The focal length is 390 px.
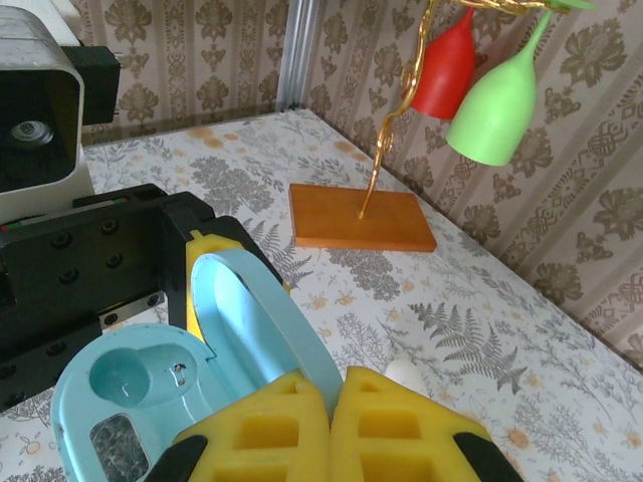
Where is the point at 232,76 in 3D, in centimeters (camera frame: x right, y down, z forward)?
(-18.2, -32.5, 77.3)

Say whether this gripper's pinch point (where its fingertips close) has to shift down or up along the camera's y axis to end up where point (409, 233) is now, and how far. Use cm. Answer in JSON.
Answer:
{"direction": "up", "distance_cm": 4.6}

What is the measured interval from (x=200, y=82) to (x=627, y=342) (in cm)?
80.8

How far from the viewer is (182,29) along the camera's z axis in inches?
25.81

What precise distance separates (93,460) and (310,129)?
0.753 m

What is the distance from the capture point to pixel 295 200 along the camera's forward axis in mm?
588

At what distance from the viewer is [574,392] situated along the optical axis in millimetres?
467

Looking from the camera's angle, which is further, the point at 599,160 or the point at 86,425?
the point at 599,160

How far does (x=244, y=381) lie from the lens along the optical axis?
11.3 centimetres

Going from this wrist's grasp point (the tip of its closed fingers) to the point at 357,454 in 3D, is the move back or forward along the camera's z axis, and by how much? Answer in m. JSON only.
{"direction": "back", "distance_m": 0.036}

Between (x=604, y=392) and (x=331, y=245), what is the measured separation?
0.387 metres

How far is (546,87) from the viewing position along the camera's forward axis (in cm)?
50.5

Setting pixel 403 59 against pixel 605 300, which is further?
pixel 403 59

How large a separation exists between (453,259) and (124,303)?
0.514 meters

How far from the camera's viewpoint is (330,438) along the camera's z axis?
0.204ft

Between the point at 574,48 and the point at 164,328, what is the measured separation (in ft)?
1.844

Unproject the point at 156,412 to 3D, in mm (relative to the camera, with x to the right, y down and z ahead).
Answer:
(-42, 43, 98)

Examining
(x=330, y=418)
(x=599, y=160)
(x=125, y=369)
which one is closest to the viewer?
(x=330, y=418)

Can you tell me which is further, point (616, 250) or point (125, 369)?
point (616, 250)

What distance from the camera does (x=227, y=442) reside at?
61mm

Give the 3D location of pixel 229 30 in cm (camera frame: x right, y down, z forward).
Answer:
(-17.3, -38.3, 70.9)

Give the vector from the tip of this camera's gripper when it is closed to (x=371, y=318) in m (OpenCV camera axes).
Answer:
(0.056, 0.060, 0.388)

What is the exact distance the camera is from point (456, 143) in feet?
1.534

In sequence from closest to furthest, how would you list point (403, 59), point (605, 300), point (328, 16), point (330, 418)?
point (330, 418) < point (605, 300) < point (403, 59) < point (328, 16)

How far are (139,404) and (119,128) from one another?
28.23 inches

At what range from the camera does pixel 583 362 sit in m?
0.503

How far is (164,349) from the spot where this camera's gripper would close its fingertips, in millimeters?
49
